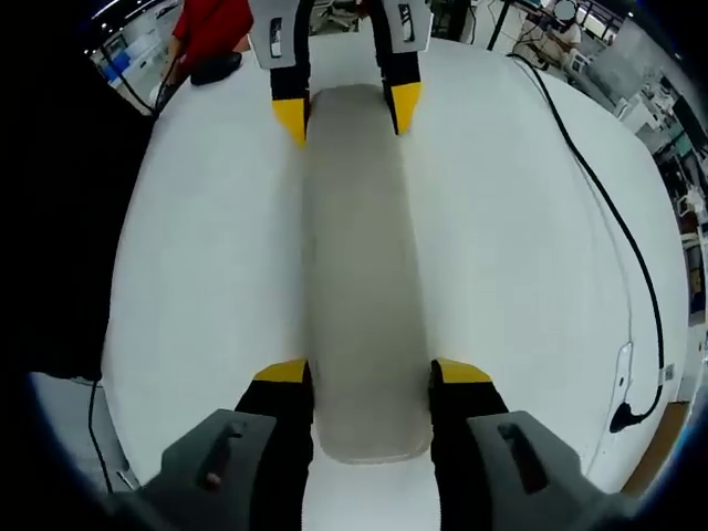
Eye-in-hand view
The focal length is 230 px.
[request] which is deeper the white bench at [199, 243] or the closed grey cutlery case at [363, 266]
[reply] the white bench
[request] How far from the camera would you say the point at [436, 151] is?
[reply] approx. 15.6 centimeters
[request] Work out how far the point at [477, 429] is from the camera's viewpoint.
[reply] approx. 5.0 centimeters
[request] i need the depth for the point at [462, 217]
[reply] approx. 14.2 centimeters
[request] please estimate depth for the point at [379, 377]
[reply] approx. 8.8 centimeters
